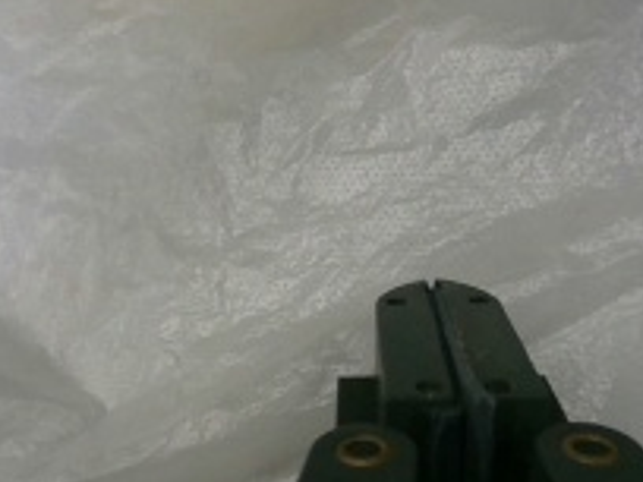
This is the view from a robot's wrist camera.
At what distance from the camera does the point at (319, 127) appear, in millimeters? The depth is 148 mm.
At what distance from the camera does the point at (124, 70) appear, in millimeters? The depth is 171 mm.
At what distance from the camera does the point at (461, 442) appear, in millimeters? The depth is 70 mm.
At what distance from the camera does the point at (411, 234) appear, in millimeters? The depth is 129 mm.
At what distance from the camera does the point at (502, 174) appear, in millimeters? The depth is 130 mm.
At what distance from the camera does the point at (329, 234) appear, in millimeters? The depth is 133 mm.
